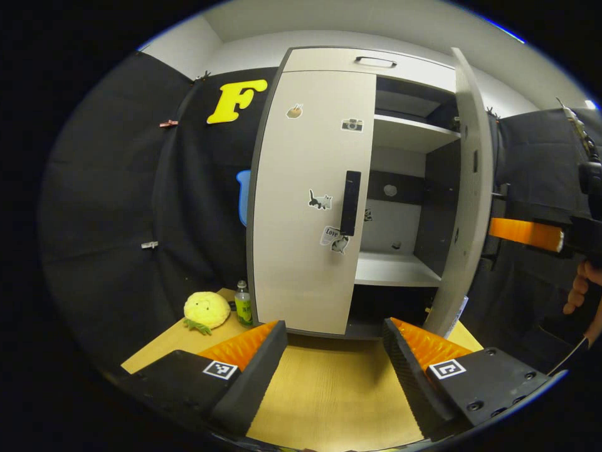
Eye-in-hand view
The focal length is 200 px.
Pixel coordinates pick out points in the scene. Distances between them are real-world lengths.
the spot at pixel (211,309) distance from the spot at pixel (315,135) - 70.2 centimeters
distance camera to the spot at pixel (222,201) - 85.4 centimeters
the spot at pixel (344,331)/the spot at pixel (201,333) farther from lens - The spot at pixel (201,333)
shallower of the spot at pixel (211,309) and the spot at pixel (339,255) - The spot at pixel (339,255)
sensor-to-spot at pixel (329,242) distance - 43.6 centimeters
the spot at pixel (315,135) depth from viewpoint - 40.0 centimeters
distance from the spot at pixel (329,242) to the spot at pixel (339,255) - 4.0 centimeters
